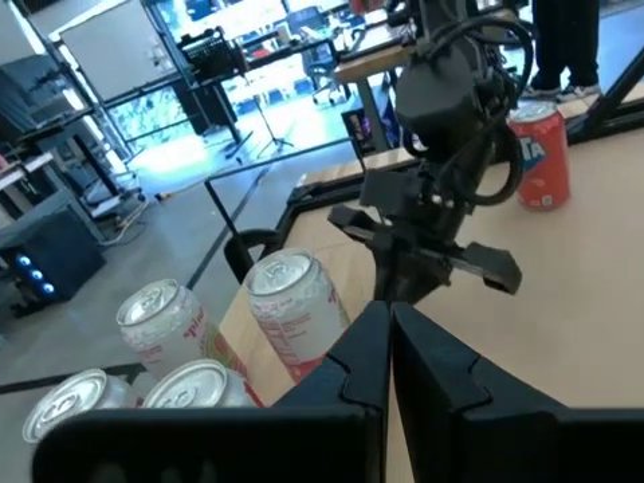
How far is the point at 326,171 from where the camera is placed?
88.0 centimetres

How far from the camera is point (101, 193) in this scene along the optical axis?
365.8 cm

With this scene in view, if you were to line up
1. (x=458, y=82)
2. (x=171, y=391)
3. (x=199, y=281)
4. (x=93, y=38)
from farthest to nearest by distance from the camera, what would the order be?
(x=93, y=38) → (x=199, y=281) → (x=458, y=82) → (x=171, y=391)

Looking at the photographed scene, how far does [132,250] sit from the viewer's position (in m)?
2.971

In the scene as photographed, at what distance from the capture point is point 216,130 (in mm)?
4002

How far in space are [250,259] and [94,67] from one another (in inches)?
144.03

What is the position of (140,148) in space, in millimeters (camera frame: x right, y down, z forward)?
(-1635, -842, 4019)

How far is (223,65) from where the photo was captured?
11.466 feet

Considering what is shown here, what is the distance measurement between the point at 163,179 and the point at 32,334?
1.635m

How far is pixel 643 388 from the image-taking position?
12.46 inches

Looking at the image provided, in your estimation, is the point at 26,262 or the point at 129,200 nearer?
the point at 26,262

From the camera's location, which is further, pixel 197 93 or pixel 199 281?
pixel 197 93

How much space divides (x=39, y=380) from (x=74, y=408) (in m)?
2.090

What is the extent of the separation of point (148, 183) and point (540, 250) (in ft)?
12.122

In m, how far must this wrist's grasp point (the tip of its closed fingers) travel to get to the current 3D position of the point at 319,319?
0.236

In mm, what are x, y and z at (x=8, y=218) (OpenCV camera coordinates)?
(-1959, -146, 2819)

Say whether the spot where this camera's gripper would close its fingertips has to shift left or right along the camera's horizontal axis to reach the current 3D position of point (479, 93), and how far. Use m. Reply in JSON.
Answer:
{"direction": "right", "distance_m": 0.104}

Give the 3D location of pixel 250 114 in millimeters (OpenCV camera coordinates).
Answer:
(-636, -1135, 3944)

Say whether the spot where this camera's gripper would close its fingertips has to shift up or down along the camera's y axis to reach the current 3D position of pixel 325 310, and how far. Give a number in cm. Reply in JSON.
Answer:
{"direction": "down", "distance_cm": 3.4}

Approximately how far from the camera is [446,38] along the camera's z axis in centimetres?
32.1

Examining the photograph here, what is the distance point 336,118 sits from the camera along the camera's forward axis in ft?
11.486

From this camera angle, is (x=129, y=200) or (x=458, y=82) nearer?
(x=458, y=82)

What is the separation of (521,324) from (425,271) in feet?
0.401

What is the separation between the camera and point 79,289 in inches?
107.48

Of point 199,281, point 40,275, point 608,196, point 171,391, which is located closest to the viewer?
point 171,391

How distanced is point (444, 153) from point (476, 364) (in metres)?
0.295

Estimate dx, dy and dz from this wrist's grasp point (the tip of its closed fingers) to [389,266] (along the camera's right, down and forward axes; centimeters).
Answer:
(4.3, 0.2, 26.9)
